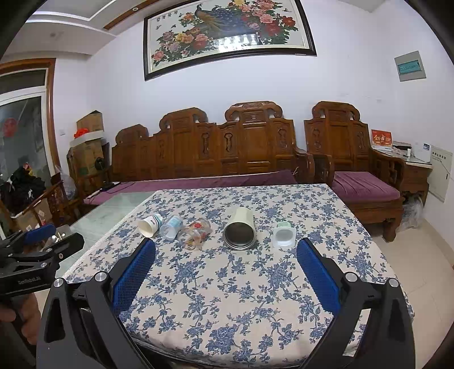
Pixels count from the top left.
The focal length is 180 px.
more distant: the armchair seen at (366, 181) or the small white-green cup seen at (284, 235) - the armchair
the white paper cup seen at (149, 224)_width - 2.6 inches
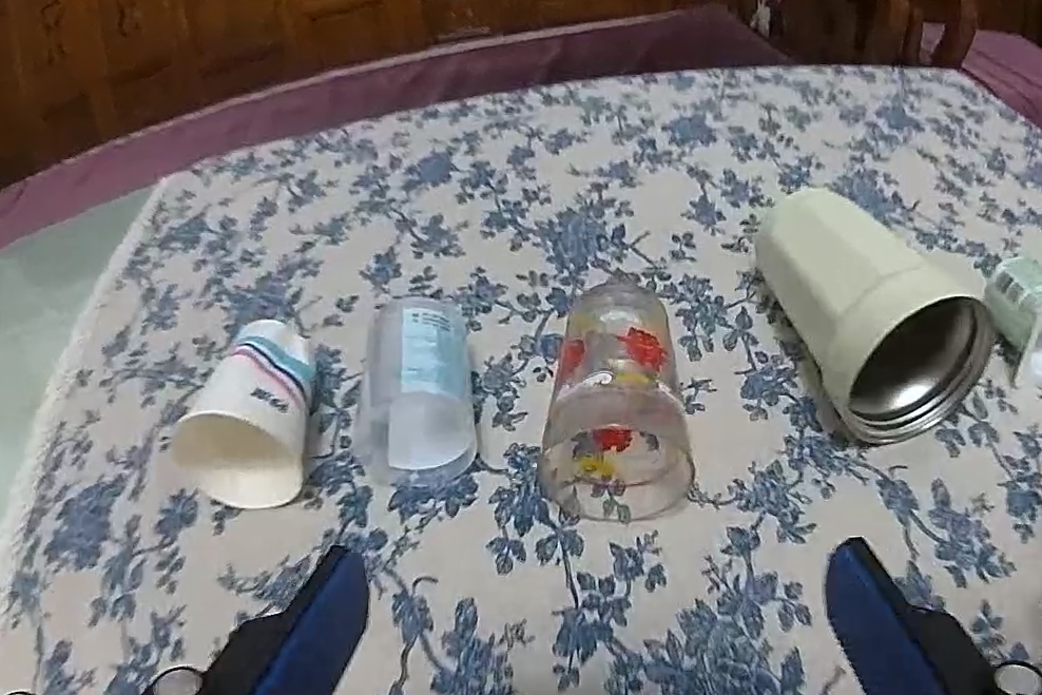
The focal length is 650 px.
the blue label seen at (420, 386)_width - 1.2 inches
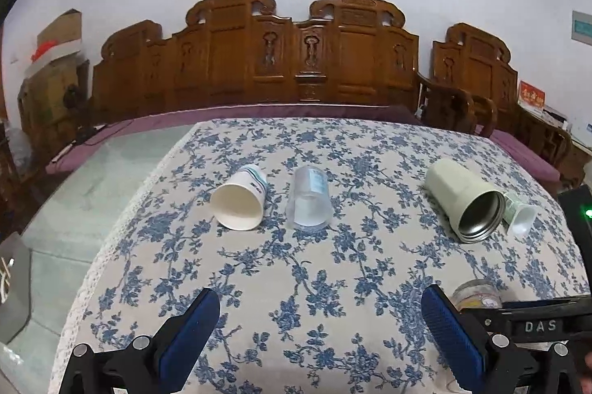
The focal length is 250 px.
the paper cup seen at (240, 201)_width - 3.4 inches
